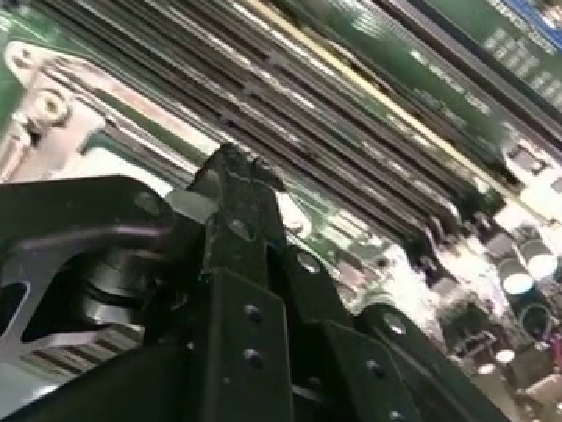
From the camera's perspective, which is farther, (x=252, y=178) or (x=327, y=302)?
(x=252, y=178)

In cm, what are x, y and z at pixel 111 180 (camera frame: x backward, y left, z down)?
(-10.7, 3.0, -0.5)

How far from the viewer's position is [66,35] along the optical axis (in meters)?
0.157

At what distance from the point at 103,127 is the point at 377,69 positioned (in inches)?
2.95

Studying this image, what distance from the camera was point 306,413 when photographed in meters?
0.089

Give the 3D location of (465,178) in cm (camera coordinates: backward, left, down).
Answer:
(-18.7, -5.2, -0.9)

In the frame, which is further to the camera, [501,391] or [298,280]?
[501,391]

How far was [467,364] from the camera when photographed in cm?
23.3

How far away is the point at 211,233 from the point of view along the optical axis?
0.113 m

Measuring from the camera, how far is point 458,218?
186 mm

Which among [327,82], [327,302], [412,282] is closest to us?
[327,302]

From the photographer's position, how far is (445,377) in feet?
0.362

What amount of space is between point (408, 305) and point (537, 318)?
3.9cm

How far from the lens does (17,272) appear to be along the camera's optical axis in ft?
0.271

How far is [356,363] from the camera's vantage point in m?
0.093

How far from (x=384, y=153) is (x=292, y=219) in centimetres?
3.4

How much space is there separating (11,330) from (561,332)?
190 millimetres

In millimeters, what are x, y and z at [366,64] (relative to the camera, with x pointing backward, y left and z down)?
(-166, -22, -38)

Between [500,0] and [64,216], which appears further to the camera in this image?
[500,0]

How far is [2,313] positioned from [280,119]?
10.2cm

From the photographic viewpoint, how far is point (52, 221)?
0.089 metres

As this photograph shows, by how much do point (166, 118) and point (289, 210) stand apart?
0.048 metres

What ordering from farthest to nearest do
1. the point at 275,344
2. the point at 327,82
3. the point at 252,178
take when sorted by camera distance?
the point at 327,82 → the point at 252,178 → the point at 275,344
